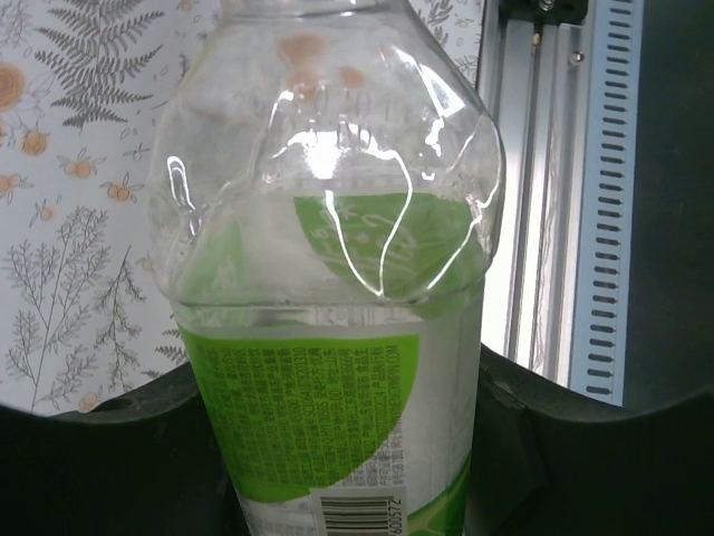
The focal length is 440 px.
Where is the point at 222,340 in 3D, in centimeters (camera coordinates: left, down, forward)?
(1.9, 1.0, 6.4)

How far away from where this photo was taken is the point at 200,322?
66 mm

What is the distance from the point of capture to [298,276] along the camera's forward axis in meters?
0.063

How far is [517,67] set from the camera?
0.353m

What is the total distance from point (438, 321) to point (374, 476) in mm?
30

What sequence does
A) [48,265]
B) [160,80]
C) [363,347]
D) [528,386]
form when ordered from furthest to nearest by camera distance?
[160,80] → [48,265] → [528,386] → [363,347]

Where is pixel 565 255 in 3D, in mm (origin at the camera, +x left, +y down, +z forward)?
(-161, -10, 330)

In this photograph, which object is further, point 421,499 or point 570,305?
point 570,305

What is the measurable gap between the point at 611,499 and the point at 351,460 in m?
0.037

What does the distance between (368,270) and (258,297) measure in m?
0.017

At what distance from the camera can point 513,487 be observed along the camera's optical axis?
2.78 inches

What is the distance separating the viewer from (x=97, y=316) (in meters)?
0.314

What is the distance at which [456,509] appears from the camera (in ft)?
0.282

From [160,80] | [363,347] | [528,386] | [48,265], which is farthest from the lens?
[160,80]

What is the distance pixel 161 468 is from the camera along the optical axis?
0.204ft

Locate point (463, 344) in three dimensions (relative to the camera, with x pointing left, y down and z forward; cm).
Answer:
(-1.8, 1.3, 7.2)

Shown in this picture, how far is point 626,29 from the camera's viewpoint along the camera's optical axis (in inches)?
14.21

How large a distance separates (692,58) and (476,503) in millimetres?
434

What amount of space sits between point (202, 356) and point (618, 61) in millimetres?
422

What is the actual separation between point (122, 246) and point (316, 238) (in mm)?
308

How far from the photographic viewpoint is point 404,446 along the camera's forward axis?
7.1 centimetres

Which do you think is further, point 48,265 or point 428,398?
point 48,265
